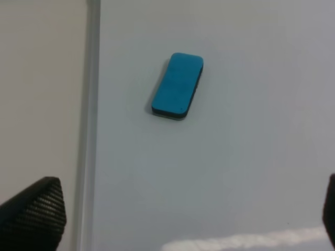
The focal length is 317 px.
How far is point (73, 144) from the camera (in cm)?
39.9
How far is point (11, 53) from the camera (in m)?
0.521
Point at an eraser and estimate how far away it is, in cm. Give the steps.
Pixel: (178, 86)
Endpoints: (161, 79), (195, 91)
Size in the image = sqrt((195 - 161)^2 + (91 - 79)^2) = 36 px
Actual size ≈ 4.7 cm
Distance = focal length * actual size / size in the image = 317 * 4.7 / 36 = 41.4 cm
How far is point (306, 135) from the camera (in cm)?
37.8
